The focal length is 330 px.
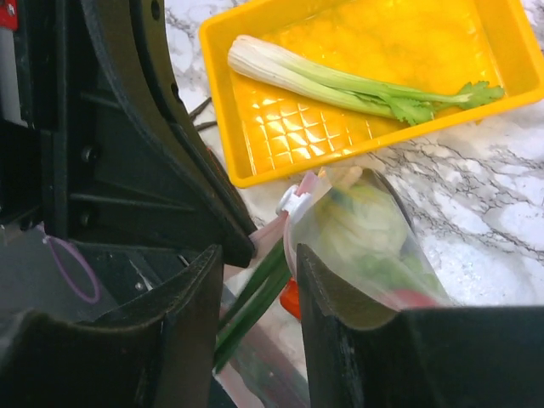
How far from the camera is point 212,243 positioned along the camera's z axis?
0.152 m

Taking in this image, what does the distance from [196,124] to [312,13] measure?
23.6 cm

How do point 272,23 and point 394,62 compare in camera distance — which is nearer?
point 394,62

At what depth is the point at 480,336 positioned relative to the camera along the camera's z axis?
0.105 ft

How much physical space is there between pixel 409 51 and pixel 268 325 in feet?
1.374

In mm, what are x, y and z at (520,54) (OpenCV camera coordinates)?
(276, -169, 369)

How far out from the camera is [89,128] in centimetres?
12.6

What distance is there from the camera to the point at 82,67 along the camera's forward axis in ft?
0.364

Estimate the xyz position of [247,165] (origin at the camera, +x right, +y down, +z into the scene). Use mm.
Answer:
(-38, -57, 476)

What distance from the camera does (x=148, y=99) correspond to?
0.407 feet

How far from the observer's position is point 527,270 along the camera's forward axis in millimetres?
387

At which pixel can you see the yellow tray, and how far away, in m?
(256, 162), 0.484 m

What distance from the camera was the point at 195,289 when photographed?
0.093 m

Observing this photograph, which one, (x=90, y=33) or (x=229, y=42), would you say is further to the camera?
(x=229, y=42)

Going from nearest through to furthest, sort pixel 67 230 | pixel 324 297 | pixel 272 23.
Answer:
pixel 324 297 → pixel 67 230 → pixel 272 23

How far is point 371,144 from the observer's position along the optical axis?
1.264 feet

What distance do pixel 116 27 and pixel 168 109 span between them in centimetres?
3.5

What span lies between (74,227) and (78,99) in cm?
5.3
